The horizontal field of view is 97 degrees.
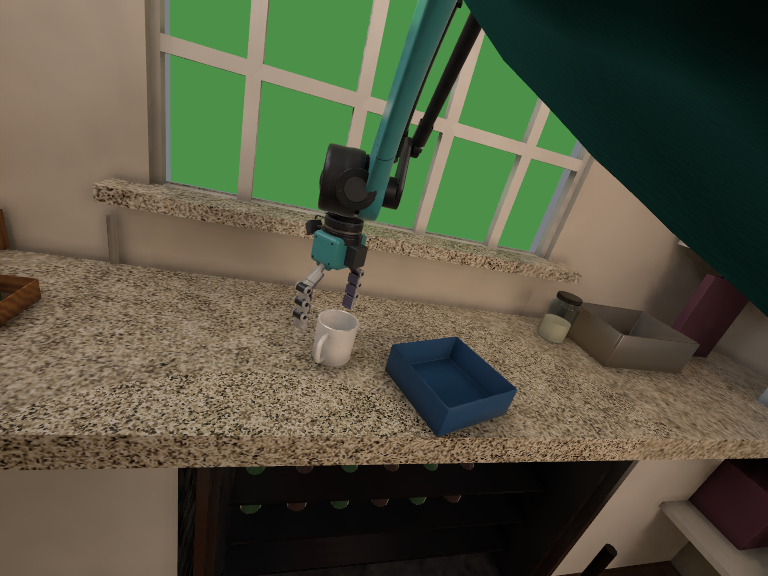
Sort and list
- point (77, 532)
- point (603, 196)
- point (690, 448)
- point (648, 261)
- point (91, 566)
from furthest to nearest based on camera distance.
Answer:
point (648, 261) > point (603, 196) > point (690, 448) > point (91, 566) > point (77, 532)

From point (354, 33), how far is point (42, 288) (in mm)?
949

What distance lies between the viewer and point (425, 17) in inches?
8.77

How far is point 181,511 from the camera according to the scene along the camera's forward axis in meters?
0.791

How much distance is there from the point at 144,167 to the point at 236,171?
0.712 feet

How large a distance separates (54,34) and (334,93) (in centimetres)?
58.3

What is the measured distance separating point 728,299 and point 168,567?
75.29 inches

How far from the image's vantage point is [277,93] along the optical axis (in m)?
0.912

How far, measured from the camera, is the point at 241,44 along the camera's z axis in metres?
0.851

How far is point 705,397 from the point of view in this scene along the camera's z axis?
3.431ft

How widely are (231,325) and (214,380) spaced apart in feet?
0.615

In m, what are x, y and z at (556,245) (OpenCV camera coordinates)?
(0.604, -0.149, 1.199)

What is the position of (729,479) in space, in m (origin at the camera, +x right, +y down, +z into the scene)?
(1.164, 0.645, 1.153)

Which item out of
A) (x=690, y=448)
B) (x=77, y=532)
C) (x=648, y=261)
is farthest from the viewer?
(x=648, y=261)

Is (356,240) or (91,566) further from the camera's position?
(91,566)

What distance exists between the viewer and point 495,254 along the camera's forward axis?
1108 mm

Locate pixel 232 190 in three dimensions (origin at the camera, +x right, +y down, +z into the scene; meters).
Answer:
(-0.440, -0.283, 0.994)

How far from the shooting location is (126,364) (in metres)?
0.610

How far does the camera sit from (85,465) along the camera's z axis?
501 millimetres

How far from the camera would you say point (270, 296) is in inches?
37.56

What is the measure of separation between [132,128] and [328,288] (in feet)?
2.070

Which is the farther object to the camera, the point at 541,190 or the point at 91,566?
the point at 541,190

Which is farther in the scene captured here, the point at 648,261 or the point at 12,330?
the point at 648,261
